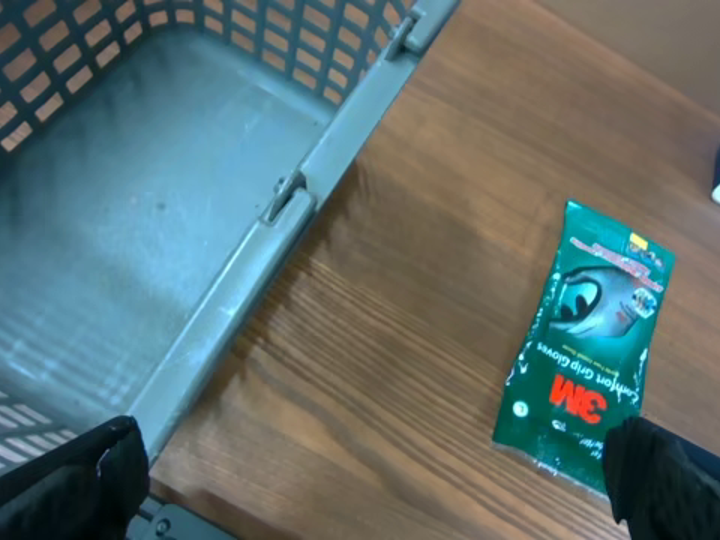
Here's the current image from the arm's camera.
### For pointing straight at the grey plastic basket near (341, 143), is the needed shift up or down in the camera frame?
Up.

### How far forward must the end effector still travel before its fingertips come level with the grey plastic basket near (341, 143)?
5.1 in.

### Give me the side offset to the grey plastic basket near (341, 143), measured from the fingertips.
0.6 in left.

